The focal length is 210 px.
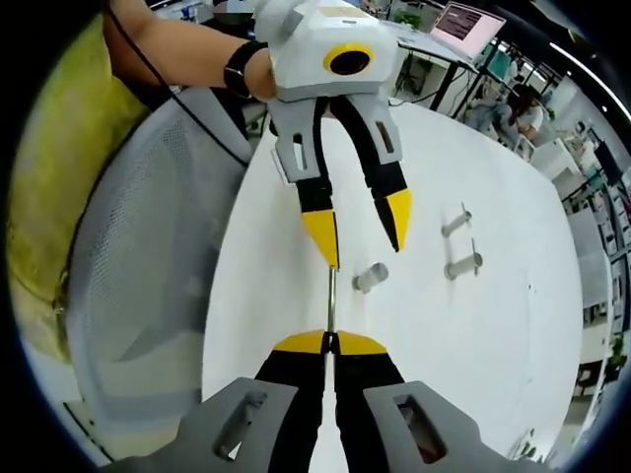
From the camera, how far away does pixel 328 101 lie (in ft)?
0.450

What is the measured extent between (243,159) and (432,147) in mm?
379

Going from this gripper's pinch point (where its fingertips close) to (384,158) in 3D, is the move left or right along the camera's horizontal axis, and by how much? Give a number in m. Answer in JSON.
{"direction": "right", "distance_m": 0.039}

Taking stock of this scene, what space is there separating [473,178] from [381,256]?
31.1cm

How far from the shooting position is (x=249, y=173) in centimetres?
30.1

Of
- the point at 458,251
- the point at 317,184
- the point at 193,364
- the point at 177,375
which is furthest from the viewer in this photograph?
the point at 458,251

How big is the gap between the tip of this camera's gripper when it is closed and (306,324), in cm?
11.2

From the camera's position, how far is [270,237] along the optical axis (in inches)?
10.43

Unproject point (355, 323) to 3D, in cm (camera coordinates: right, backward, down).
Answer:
(3.6, -23.4, 9.9)

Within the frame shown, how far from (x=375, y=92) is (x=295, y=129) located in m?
0.067

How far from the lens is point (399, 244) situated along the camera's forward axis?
0.516ft

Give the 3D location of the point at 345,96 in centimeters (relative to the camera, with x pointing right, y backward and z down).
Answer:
(1.5, -12.4, -10.4)

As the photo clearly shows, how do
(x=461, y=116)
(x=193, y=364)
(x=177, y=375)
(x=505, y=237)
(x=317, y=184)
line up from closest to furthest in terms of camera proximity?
1. (x=317, y=184)
2. (x=177, y=375)
3. (x=193, y=364)
4. (x=505, y=237)
5. (x=461, y=116)

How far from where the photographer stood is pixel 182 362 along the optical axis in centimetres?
18.8

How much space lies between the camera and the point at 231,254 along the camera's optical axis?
0.250 m

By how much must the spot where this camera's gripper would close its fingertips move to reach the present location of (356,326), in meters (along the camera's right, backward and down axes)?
(0.033, -0.108, 0.040)

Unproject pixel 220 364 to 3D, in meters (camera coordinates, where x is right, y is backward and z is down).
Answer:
(-0.125, -0.196, 0.147)

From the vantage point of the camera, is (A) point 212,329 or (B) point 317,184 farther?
(A) point 212,329

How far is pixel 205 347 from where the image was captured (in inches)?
7.92

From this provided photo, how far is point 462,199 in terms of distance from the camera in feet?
1.086

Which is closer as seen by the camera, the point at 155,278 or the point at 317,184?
the point at 317,184

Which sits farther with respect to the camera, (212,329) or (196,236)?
(196,236)

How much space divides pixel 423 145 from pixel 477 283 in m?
0.294

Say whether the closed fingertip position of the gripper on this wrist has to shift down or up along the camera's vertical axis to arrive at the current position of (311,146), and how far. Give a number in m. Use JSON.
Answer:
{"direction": "up", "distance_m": 0.125}

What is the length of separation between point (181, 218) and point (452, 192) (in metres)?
0.441

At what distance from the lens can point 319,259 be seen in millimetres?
261

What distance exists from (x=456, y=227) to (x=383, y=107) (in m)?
0.217
